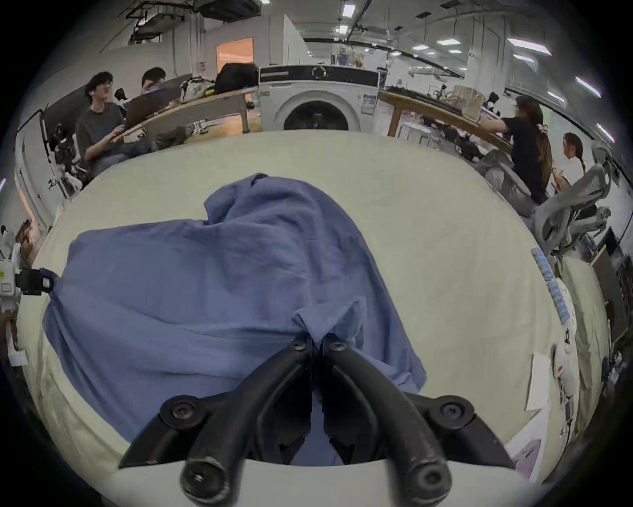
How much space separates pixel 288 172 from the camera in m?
0.346

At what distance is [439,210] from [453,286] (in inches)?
6.79

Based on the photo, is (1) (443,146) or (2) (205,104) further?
(1) (443,146)

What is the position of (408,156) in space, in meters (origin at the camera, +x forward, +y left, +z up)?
(0.479, -0.283, 0.297)

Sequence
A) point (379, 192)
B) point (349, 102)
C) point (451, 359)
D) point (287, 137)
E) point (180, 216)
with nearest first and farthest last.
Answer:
point (451, 359) < point (180, 216) < point (379, 192) < point (287, 137) < point (349, 102)

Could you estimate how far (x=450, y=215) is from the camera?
0.952 feet

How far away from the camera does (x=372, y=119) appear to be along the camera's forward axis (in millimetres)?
775

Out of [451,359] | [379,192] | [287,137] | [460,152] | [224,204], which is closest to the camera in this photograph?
[451,359]

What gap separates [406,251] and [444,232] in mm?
99

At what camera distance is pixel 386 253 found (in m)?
0.220

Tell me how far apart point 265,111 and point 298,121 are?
0.186 m

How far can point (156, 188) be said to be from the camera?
0.323 m

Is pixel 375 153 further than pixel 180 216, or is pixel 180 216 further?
pixel 375 153

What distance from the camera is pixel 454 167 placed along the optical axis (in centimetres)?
49.4

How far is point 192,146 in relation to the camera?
0.539m

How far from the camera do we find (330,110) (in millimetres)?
776

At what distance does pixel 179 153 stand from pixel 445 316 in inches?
32.71

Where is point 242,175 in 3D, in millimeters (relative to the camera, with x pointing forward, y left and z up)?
(340, 149, 158)

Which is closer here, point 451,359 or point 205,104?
point 451,359

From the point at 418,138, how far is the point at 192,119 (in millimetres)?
1933

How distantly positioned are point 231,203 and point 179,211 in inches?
5.60

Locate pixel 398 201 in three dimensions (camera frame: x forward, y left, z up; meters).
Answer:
(0.298, -0.143, 0.090)

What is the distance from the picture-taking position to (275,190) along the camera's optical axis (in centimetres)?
20.7
